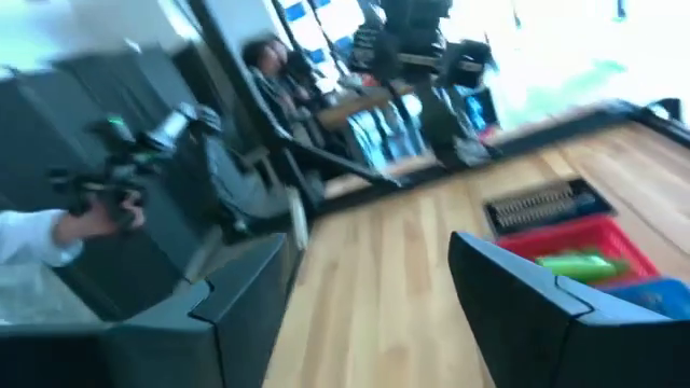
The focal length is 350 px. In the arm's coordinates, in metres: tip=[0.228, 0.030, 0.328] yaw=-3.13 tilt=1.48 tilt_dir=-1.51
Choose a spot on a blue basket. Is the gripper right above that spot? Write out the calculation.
Blue basket: pixel (660, 295)
Where the gripper would land: below the image
Gap right in the image ≈ 0.196 m
Gap up in the image ≈ 0.183 m
Image right, in the arm's axes = (cos(yaw), sin(yaw)) = (cos(-3.13), sin(-3.13)) = (-1.000, -0.012)
Image up, in the arm's axes = (-sin(yaw), cos(yaw)) = (0.012, -1.000)
Move = gap right × image right + gap up × image up = 0.196 × (-1.000, -0.012) + 0.183 × (0.012, -1.000) = (-0.194, -0.185) m
New position = tip + move = (0.228, 0.030) + (-0.194, -0.185) = (0.034, -0.155) m
Distance to move = √((-0.194)² + (-0.185)²) = 0.268 m
Lined up (within 0.02 m)? 0.268 ≥ 0.02, so no
